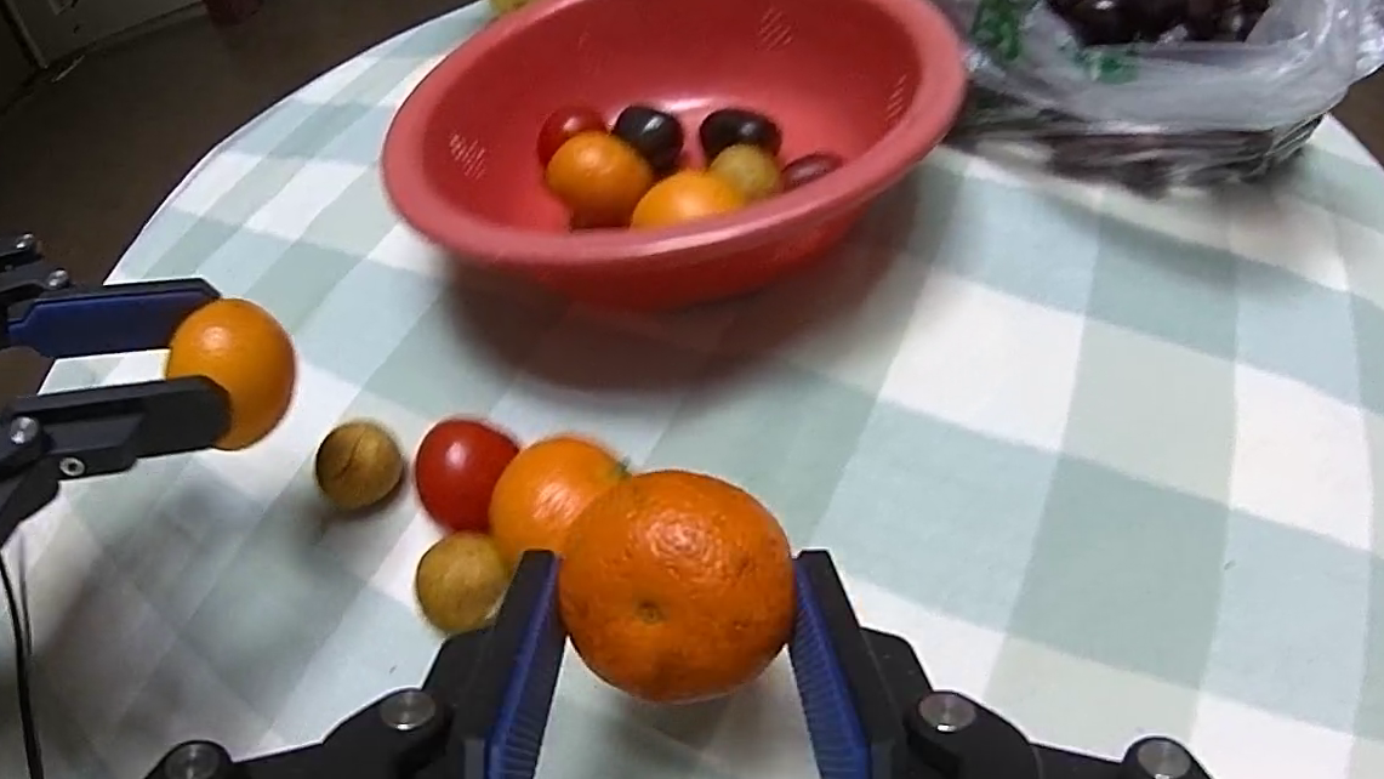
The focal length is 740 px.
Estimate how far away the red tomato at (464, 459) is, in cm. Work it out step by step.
True size ≈ 2.9 cm
Edges: (439, 525), (479, 420)
Size in pixels = √((479 − 439)² + (525 − 420)²) = 112 px
Distance = focal length × true size ÷ size in pixels = 740 × 2.9 ÷ 112 = 19.2 cm
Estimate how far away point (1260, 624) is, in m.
0.136
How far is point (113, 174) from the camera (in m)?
1.749
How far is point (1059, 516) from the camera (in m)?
0.169
